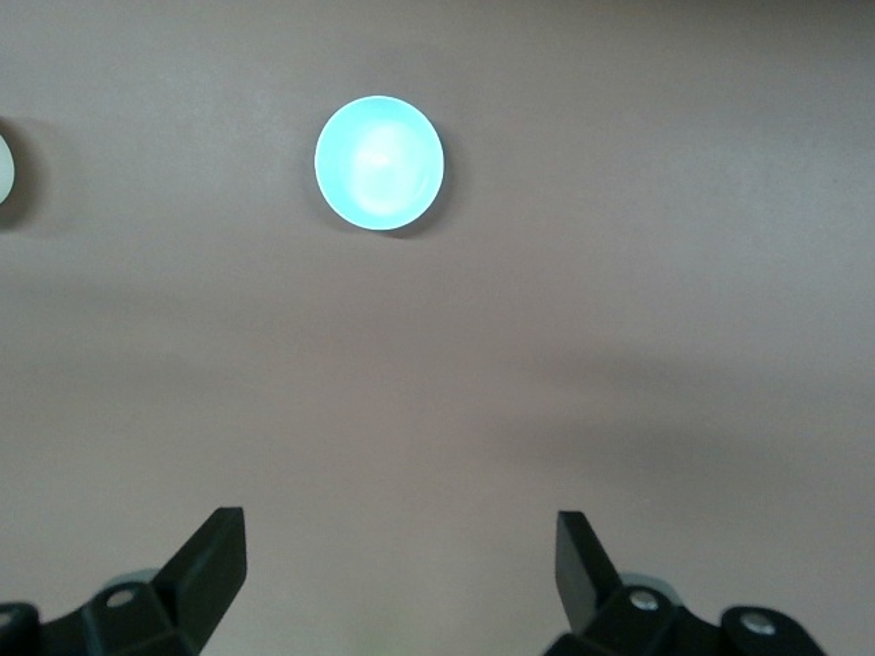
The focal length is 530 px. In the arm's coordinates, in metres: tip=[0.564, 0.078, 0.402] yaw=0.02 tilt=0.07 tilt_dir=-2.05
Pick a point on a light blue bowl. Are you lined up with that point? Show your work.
Light blue bowl: pixel (378, 146)
Where the gripper would land: (439, 320)
Offset right in the picture: about -0.057 m
Offset up in the picture: about 0.176 m
Picture right, in the arm's axes = (cos(yaw), sin(yaw)) = (cos(0.02), sin(0.02)) = (1.000, 0.020)
Picture up, in the arm's axes = (-sin(yaw), cos(yaw)) = (-0.020, 1.000)
Move = offset right * picture right + offset up * picture up = -0.057 * (1.000, 0.020) + 0.176 * (-0.020, 1.000) = (-0.061, 0.175) m
Target = tip + move = (0.564, 0.078) + (-0.061, 0.175) = (0.503, 0.253) m
Length of the move = sqrt((-0.061)^2 + 0.175^2) = 0.185 m
Lined up (within 0.02 m)? 0.185 >= 0.02, so no
